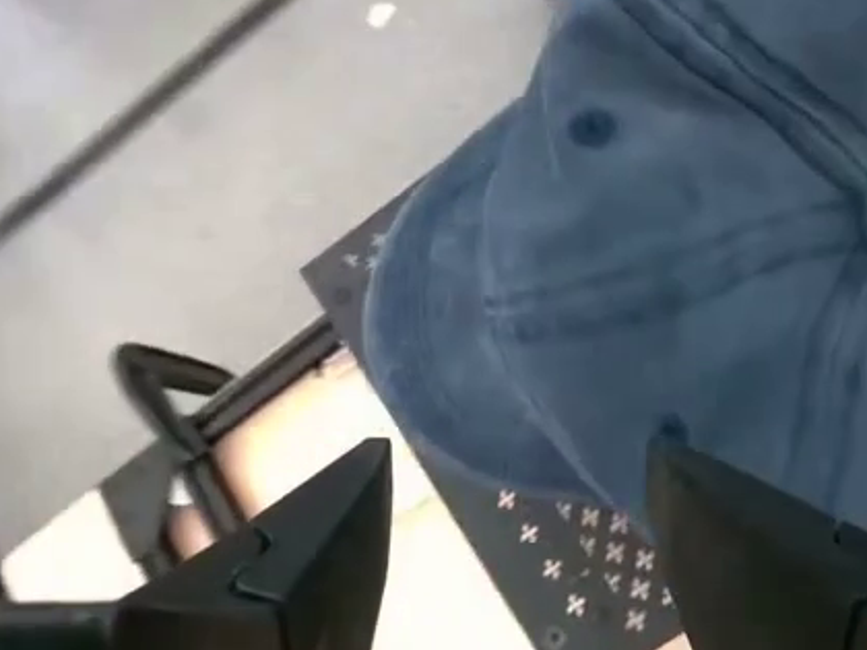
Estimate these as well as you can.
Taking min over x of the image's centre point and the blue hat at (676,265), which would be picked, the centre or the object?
The centre
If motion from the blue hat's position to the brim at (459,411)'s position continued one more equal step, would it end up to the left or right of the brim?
Left
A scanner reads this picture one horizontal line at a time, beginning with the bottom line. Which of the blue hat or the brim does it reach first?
The brim
